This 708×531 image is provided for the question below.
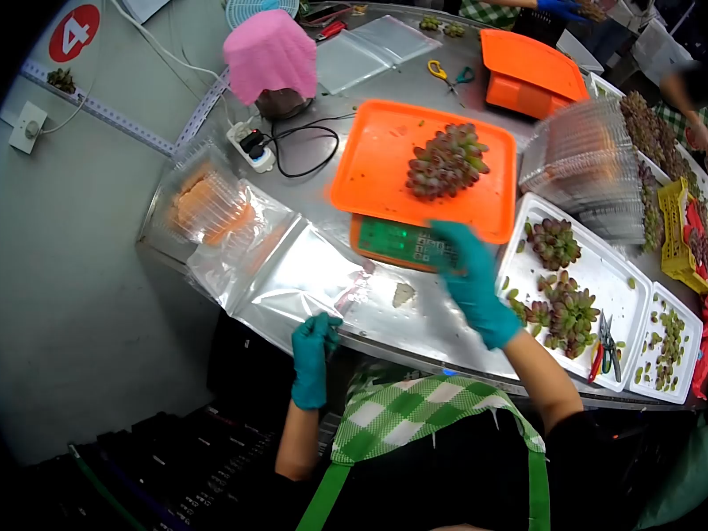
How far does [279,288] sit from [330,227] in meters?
0.159

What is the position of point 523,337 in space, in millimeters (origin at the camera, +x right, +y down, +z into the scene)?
(198, 85, 268)

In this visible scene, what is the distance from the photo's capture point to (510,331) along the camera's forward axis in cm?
27.2

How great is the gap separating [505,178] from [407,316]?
315mm

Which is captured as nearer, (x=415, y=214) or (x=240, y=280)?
(x=415, y=214)

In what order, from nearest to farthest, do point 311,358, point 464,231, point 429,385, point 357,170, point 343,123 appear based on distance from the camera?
point 429,385, point 464,231, point 311,358, point 357,170, point 343,123

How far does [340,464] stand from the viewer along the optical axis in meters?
0.183

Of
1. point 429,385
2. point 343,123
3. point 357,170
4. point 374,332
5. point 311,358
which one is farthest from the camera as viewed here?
point 343,123

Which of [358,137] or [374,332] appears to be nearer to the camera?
[358,137]

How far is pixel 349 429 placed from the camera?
0.223m

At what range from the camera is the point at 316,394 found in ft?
1.192

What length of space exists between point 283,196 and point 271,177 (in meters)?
0.069

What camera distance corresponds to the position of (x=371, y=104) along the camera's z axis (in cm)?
43.6

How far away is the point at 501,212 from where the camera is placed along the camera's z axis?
1.299 feet

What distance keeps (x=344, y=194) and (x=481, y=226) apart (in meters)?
0.225

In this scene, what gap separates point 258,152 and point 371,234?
0.330 meters

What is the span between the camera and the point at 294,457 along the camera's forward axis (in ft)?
1.099

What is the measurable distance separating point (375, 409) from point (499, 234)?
1.068 feet

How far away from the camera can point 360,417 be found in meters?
0.235

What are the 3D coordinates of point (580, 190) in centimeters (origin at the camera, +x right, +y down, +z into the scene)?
(40.5, -14.3, 35.2)

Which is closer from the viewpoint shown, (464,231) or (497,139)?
(464,231)

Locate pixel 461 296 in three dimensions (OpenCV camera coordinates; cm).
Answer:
(11.8, 3.4, 28.3)

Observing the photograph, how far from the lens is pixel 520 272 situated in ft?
1.521
